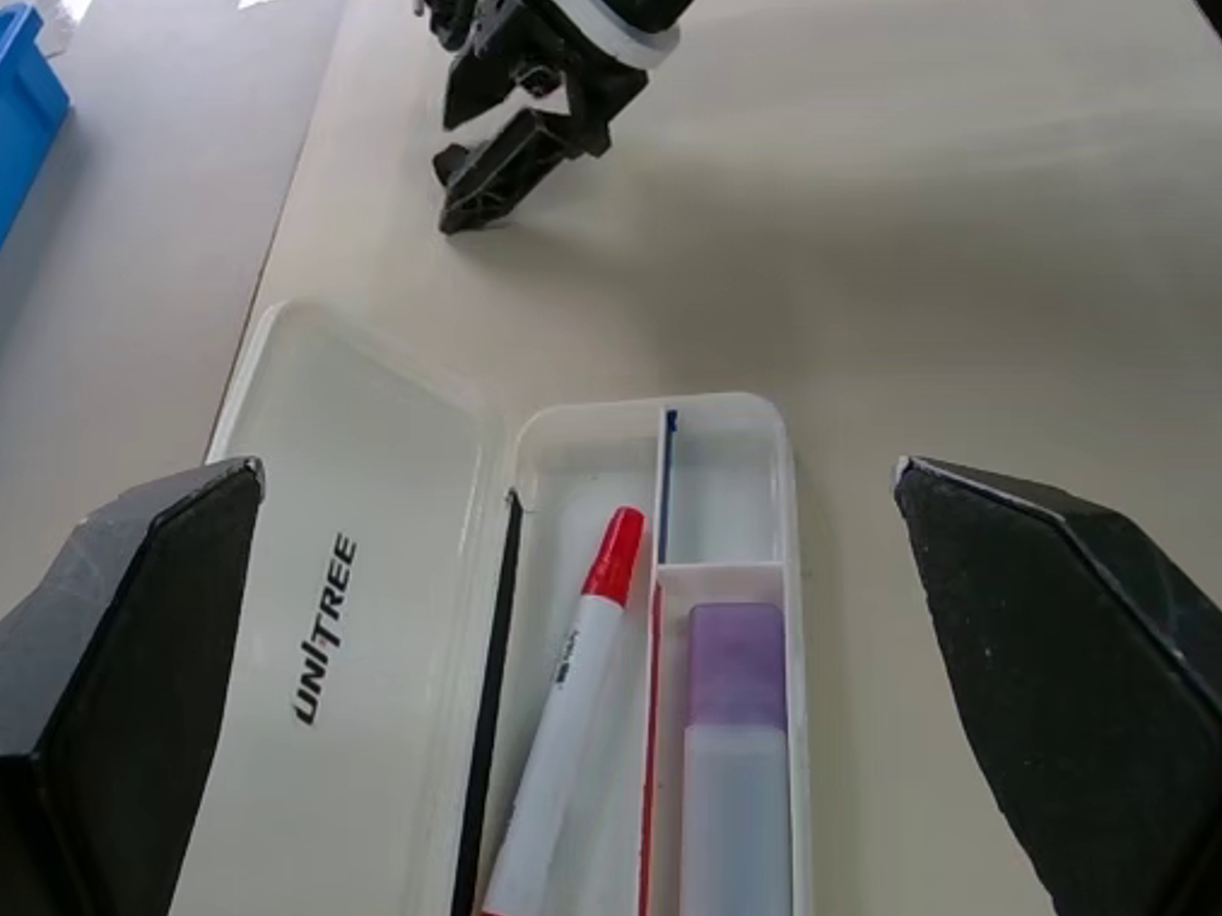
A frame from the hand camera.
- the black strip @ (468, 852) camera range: 24.7 centimetres
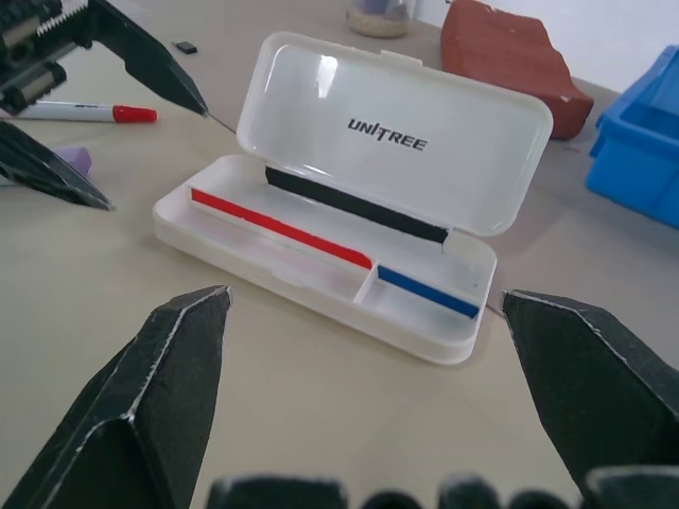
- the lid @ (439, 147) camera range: 26.3 centimetres
